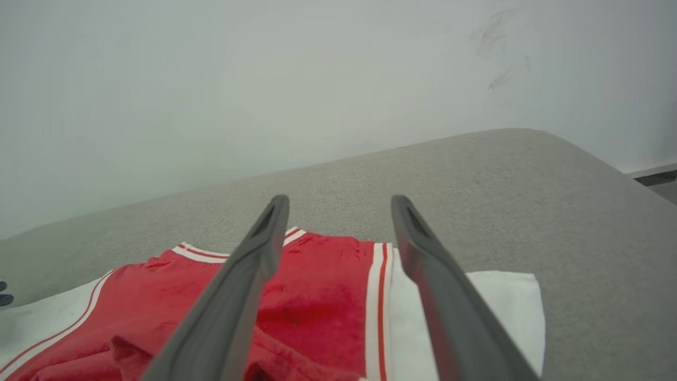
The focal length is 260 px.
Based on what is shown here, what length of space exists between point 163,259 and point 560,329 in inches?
13.84

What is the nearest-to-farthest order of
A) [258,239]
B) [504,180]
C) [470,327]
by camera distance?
1. [470,327]
2. [258,239]
3. [504,180]

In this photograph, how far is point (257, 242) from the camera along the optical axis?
8.1cm

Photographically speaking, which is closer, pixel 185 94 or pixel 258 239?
pixel 258 239

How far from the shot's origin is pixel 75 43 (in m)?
0.448

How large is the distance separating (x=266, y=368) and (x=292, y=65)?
18.83 inches

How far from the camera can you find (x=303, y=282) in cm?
19.5

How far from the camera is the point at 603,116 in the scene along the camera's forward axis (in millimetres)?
529

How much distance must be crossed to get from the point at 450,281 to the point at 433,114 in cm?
51.7

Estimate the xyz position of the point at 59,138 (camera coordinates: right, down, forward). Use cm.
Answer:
(-62.6, -11.0, 54.6)

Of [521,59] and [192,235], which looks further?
[521,59]

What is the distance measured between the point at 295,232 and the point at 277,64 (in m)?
0.357

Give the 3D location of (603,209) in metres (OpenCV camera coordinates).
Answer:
(0.245, 0.020, 0.225)

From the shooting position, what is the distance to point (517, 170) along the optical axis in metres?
0.291

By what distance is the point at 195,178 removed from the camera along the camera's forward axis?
60.1 cm

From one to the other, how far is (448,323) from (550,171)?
30.8 centimetres

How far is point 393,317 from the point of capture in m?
0.182

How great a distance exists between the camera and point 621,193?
23.9 centimetres

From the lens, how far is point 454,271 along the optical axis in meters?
0.073

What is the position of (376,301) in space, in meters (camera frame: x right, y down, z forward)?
(0.028, 0.083, 0.187)

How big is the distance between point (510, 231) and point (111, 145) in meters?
0.746

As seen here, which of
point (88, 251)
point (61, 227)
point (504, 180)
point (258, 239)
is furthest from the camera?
point (61, 227)
